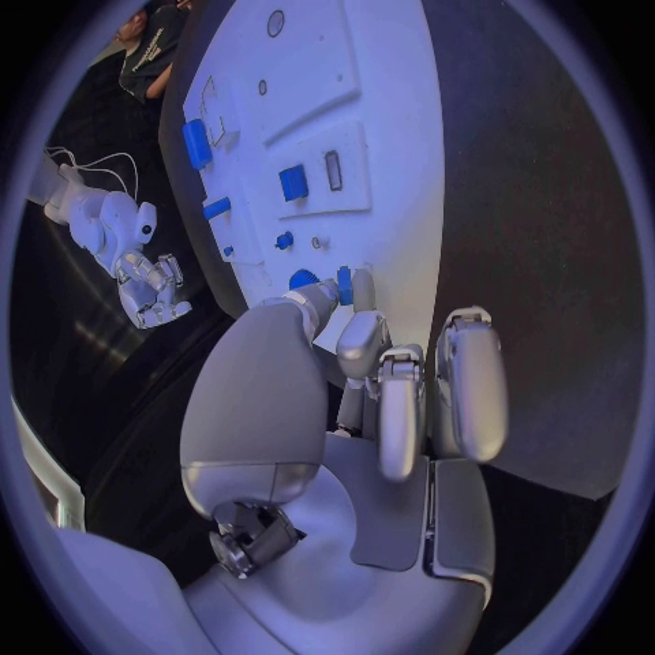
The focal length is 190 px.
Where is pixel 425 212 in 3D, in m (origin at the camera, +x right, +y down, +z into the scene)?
(0.063, -0.063, 0.107)

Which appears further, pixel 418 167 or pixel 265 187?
pixel 265 187

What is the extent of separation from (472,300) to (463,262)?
0.026 m

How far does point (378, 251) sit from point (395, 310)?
0.152ft

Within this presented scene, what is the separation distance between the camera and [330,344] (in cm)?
26.7

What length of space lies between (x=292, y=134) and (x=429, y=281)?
15.4cm

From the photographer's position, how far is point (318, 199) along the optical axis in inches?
5.73

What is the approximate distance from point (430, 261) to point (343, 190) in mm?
78

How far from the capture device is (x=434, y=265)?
121 mm

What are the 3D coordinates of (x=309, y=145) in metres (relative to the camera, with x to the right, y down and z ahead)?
(-0.017, -0.117, 0.120)

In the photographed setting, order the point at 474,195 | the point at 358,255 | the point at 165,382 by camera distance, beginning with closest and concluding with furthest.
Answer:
the point at 474,195
the point at 358,255
the point at 165,382

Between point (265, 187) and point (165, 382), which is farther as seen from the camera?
point (165, 382)

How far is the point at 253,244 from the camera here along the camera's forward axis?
24.4cm

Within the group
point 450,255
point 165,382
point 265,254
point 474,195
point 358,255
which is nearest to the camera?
point 474,195

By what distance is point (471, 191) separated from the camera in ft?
0.268

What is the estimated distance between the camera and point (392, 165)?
0.102 meters

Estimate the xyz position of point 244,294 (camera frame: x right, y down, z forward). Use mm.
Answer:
(-192, -64, 391)

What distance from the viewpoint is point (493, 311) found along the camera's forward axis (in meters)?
0.107

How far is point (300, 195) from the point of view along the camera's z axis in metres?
0.143

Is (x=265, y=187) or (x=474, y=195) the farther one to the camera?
(x=265, y=187)

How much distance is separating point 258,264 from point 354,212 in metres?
0.177

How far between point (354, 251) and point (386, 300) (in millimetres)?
47

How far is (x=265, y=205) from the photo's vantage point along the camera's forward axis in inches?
7.87
